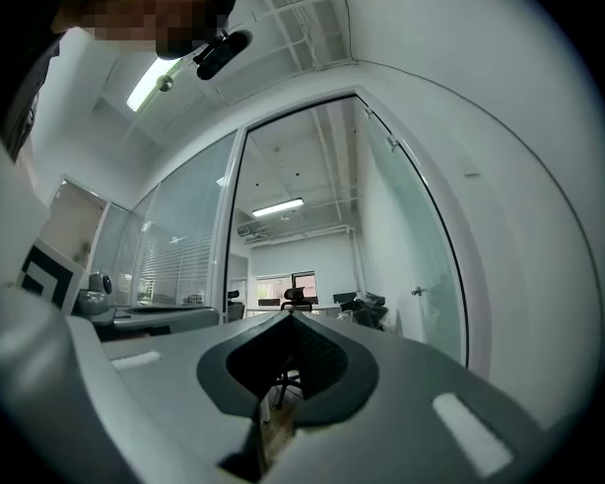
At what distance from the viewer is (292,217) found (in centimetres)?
513.0

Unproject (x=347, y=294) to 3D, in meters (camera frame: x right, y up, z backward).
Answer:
(1.220, -1.415, -3.872)

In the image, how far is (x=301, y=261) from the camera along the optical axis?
475.7 cm

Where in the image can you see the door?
(417, 252)

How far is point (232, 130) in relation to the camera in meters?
1.058

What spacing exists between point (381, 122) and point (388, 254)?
1.887 metres

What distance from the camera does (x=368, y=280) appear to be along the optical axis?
12.848 ft

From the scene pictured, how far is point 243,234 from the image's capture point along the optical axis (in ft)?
15.676

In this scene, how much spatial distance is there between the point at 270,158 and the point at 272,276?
11.837ft

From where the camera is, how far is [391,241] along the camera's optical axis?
188.7cm

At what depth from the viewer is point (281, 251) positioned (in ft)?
16.602

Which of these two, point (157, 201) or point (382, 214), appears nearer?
point (157, 201)

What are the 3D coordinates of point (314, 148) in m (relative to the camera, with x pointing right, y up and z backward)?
(0.261, 1.860, -2.675)

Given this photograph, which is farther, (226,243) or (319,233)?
(319,233)

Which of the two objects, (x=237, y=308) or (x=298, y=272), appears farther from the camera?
(x=298, y=272)

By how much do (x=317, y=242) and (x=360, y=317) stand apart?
2910mm

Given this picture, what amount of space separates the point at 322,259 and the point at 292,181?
243.9 centimetres

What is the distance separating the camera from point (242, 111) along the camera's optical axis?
1.167 meters
